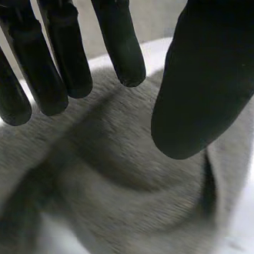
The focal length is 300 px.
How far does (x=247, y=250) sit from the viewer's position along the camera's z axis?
22.3cm

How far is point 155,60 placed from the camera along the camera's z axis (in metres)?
0.804

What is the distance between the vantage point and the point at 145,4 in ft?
3.249

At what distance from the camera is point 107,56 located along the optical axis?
0.922 m

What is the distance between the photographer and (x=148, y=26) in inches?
40.23
